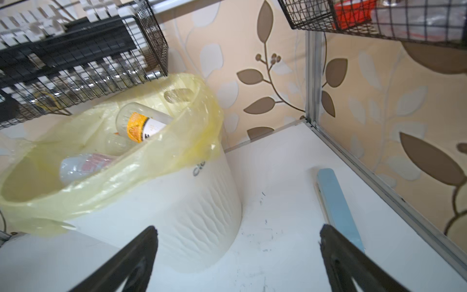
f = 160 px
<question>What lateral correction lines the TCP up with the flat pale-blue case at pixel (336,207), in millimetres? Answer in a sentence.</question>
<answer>To line the gripper up with the flat pale-blue case at pixel (336,207), it needs to move 180 millimetres to the right.</answer>
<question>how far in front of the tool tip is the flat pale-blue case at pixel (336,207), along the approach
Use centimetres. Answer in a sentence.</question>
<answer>Depth-wise, along the approach, the flat pale-blue case at pixel (336,207) lies in front of the fingers by 15.4 centimetres.</answer>
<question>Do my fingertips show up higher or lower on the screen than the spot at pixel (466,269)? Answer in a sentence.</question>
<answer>The fingertips are higher in the image.</answer>
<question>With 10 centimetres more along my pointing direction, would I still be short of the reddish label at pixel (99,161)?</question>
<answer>Yes.</answer>
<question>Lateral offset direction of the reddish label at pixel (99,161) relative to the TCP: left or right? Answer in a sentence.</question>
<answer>The lateral correction needed for the reddish label at pixel (99,161) is to the left.</answer>
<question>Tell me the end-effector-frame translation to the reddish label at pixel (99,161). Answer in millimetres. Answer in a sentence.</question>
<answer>Using the gripper's own axes, the move from the fingertips to the reddish label at pixel (99,161) is 198 millimetres to the left, 42 millimetres down and 137 millimetres forward.</answer>
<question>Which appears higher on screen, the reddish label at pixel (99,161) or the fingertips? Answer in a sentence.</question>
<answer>In the frame, the reddish label at pixel (99,161) appears higher than the fingertips.</answer>
